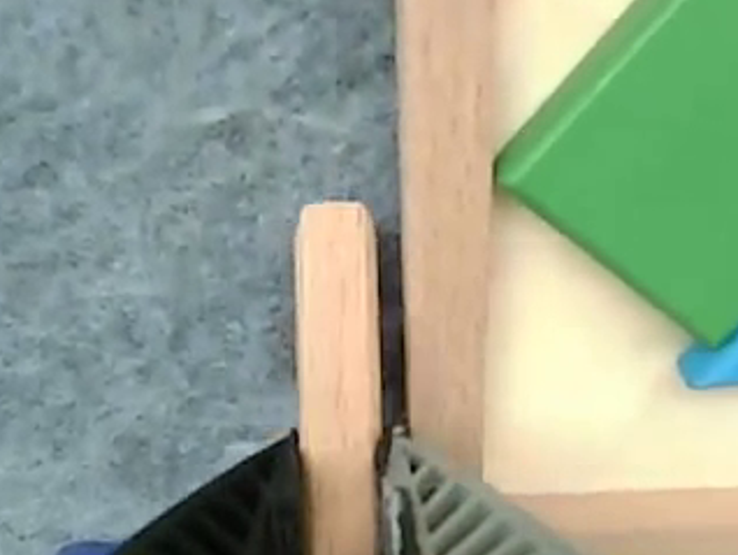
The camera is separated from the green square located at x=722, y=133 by 4.4 inches.
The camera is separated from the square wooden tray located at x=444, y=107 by 4.4 inches.
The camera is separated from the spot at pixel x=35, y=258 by 5.1 inches.
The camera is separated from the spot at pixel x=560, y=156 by 4.5 inches.
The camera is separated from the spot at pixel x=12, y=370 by 5.4 inches.
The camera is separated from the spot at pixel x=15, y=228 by 5.0 inches.
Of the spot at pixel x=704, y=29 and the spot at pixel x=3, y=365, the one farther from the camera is the spot at pixel x=3, y=365.
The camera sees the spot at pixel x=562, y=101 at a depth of 4.5 inches.
